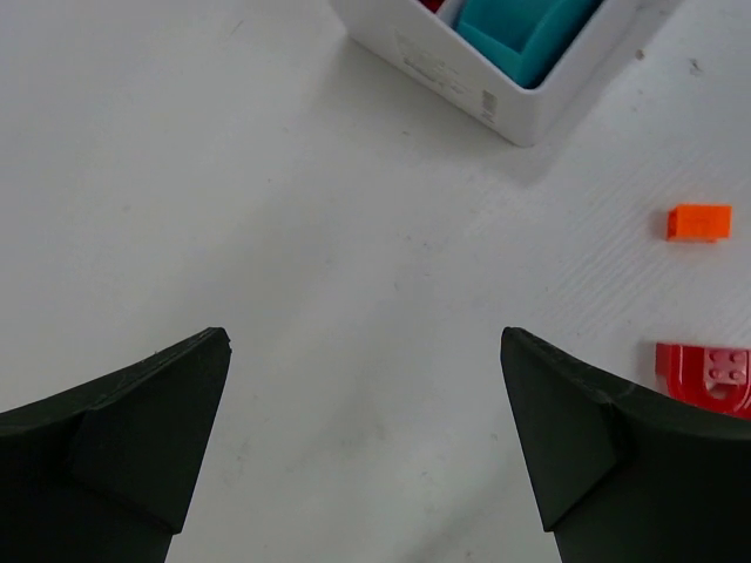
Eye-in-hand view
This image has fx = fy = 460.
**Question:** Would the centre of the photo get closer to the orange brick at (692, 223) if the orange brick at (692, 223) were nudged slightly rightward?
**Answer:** no

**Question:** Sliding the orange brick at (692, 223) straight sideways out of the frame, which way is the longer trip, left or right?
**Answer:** left

